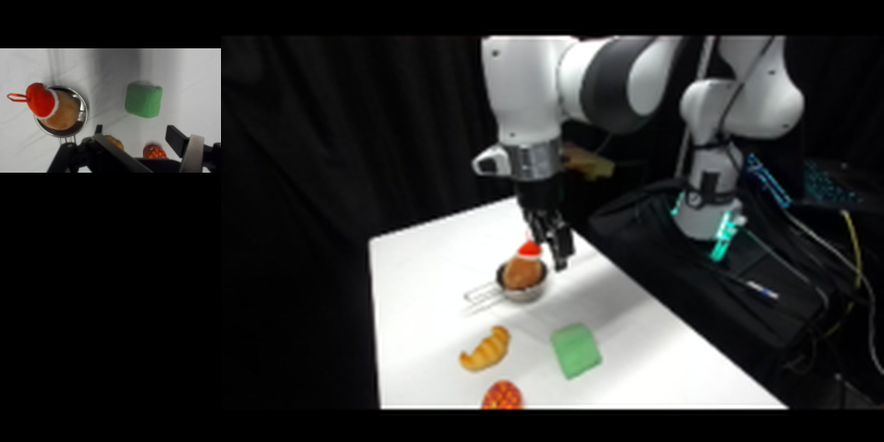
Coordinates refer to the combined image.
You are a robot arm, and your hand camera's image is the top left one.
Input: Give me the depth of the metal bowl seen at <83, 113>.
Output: 32.4cm
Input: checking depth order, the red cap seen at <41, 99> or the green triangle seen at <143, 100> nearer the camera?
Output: the red cap
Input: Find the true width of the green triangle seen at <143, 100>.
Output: 9.3cm
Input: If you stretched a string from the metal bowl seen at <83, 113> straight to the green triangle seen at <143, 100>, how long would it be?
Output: 16.2cm
